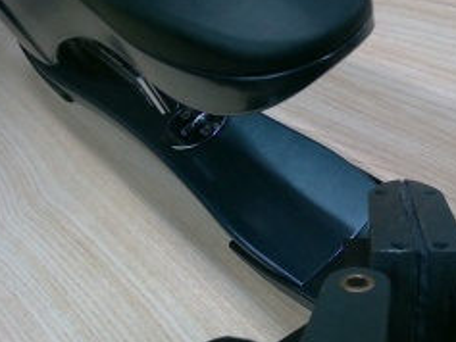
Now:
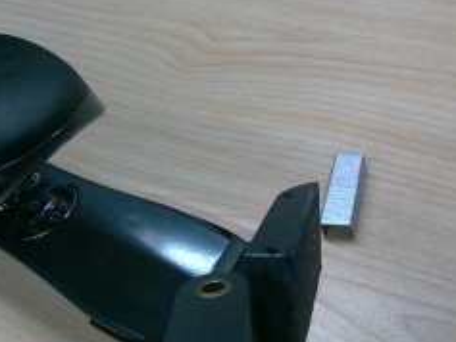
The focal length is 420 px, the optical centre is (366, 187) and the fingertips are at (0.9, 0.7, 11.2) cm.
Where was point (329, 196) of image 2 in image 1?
out of view
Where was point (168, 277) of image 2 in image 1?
[312, 215]
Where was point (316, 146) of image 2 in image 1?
out of view
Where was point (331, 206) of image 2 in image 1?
out of view
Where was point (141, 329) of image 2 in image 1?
[279, 260]
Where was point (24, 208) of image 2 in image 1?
[176, 114]
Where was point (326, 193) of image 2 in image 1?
out of view
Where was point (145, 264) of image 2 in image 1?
[288, 194]
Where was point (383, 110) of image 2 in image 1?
out of view
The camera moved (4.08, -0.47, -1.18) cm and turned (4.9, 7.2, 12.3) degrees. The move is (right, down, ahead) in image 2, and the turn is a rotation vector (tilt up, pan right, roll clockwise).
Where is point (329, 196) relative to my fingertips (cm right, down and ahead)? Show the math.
Same point in image 1: out of view, so can't triangulate
Estimated depth ≈ 16.5 cm
Right of the camera = (x - centre x) * depth / focal length = (329 - 366) * 16.5 / 420 = -1.5 cm
Down from the camera = (y - centre y) * depth / focal length = (196 - 187) * 16.5 / 420 = 0.4 cm
Offset = (right, down, depth) - fingertips = (-1.5, 0.4, 16.5) - (0.9, 0.7, 11.2) = (-2.4, -0.3, 5.3) cm
Is that point where the fingertips would close? no
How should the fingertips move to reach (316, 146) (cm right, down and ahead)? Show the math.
Same point in image 1: out of view, so can't triangulate
Estimated depth ≈ 19.5 cm
Right of the camera = (x - centre x) * depth / focal length = (316 - 366) * 19.5 / 420 = -2.3 cm
Down from the camera = (y - centre y) * depth / focal length = (146 - 187) * 19.5 / 420 = -1.9 cm
Offset = (right, down, depth) - fingertips = (-2.3, -1.9, 19.5) - (0.9, 0.7, 11.2) = (-3.2, -2.6, 8.3) cm
Is that point where the fingertips would close? no
